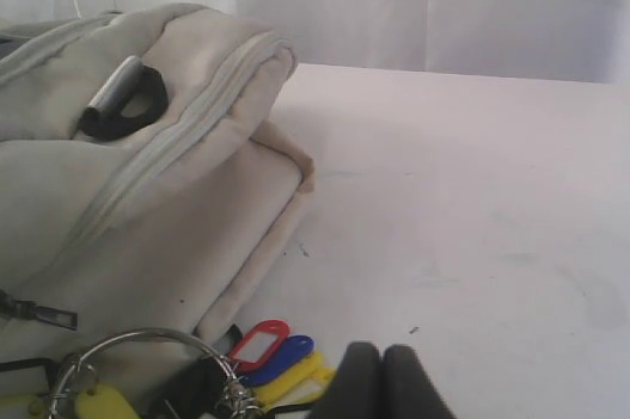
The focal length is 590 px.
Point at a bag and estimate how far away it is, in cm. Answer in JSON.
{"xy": [156, 227], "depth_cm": 33.7}
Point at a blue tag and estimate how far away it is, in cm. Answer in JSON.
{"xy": [295, 346], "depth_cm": 32.8}
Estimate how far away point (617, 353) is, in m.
0.34
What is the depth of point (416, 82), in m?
0.67
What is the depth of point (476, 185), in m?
0.49
